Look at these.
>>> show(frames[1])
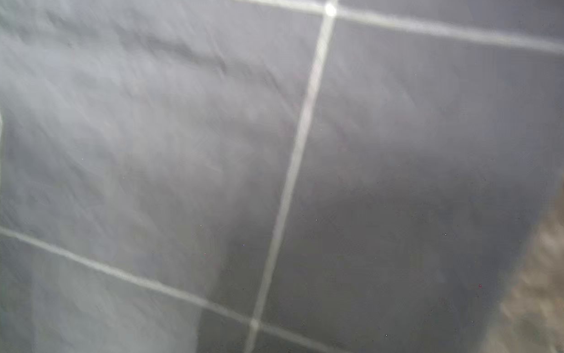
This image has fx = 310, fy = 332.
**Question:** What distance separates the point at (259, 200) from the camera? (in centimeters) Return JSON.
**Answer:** {"estimate_cm": 9.2}

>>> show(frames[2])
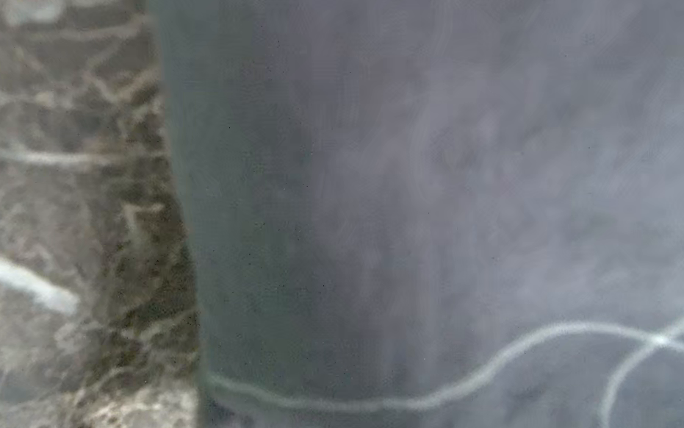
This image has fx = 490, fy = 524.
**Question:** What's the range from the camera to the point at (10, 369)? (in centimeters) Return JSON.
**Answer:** {"estimate_cm": 7.4}

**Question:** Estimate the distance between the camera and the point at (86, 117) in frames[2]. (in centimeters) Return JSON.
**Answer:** {"estimate_cm": 5.7}

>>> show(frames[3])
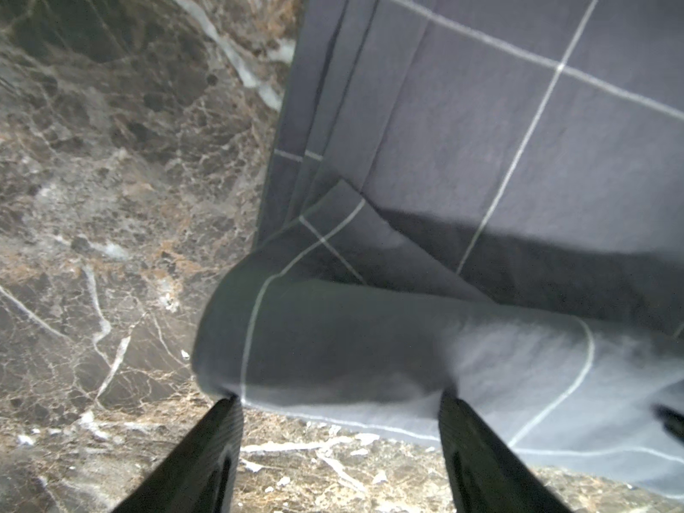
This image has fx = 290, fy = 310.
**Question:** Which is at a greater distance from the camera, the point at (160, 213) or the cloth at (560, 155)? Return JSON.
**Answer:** {"estimate": "point at (160, 213)"}

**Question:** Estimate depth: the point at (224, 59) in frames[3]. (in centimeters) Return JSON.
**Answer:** {"estimate_cm": 9.1}

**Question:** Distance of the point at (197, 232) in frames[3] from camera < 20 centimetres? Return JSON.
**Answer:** {"estimate": true}

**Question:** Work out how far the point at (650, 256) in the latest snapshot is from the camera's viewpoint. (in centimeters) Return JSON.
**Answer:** {"estimate_cm": 9.6}

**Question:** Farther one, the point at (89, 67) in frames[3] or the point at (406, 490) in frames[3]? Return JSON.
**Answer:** {"estimate": "point at (406, 490) in frames[3]"}

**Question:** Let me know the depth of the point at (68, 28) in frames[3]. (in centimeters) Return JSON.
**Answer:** {"estimate_cm": 8.9}

